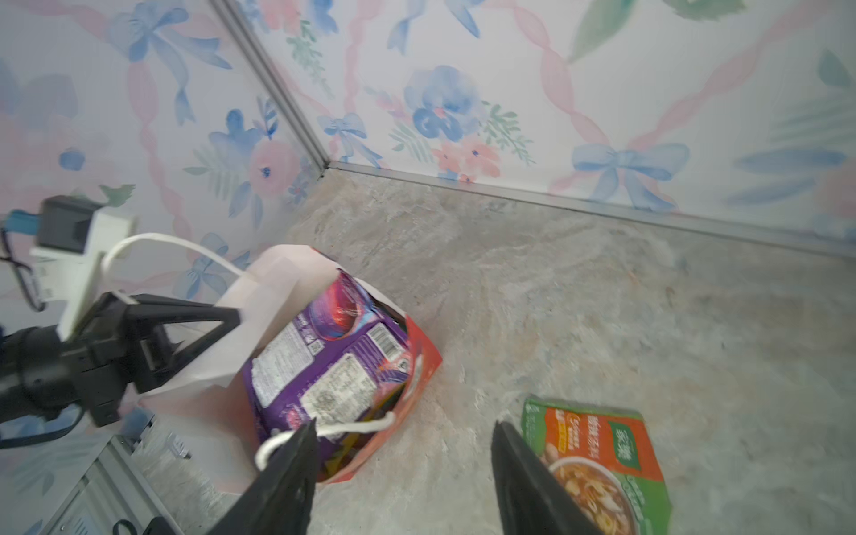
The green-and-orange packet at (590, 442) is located 0.37 m from the end effector's fingertips.
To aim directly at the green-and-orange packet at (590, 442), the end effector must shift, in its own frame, down.
